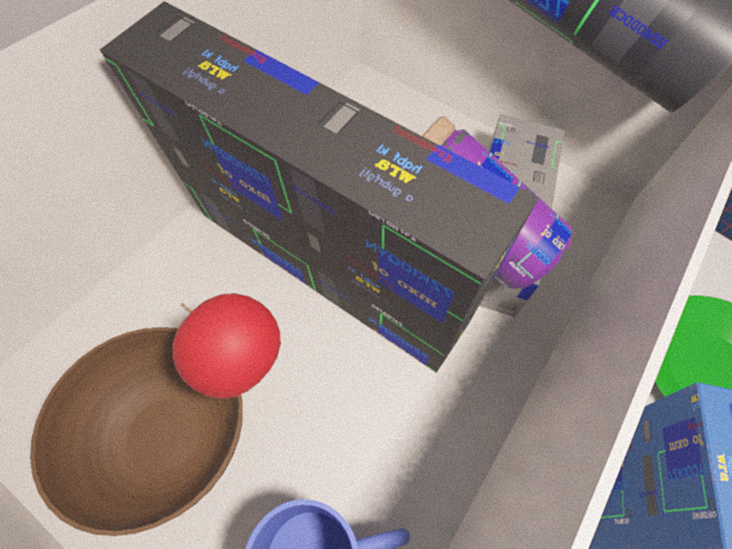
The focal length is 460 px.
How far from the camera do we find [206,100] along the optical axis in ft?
0.939

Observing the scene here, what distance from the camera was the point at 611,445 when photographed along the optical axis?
18.4 centimetres

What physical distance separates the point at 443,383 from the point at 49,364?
0.348m

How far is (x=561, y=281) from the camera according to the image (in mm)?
472

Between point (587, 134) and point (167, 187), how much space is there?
1.474 ft

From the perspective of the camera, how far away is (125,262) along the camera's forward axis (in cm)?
46.2

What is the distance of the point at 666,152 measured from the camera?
1.556 ft

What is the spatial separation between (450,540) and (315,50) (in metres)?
0.513

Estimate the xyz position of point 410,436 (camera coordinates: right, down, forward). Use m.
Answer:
(0.037, 0.136, 0.390)

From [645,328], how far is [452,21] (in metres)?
0.419

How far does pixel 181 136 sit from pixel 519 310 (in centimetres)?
32.6

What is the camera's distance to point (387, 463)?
37.8 centimetres

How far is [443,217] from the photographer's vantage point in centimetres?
24.7

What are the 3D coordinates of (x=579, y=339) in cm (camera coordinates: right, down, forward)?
(16.6, 5.0, 35.9)

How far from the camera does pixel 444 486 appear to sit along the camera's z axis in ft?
1.218

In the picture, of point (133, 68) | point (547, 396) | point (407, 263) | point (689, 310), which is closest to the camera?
point (407, 263)

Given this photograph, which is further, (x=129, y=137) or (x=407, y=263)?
(x=129, y=137)

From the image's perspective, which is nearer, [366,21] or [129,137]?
[129,137]

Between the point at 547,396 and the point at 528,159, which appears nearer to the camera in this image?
the point at 547,396

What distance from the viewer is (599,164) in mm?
528

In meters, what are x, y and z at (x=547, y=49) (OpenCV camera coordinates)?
(0.185, -0.229, 0.472)

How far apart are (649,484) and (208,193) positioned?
0.383 m

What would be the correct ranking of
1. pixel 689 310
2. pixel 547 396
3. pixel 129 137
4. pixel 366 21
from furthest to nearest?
pixel 366 21 → pixel 689 310 → pixel 129 137 → pixel 547 396
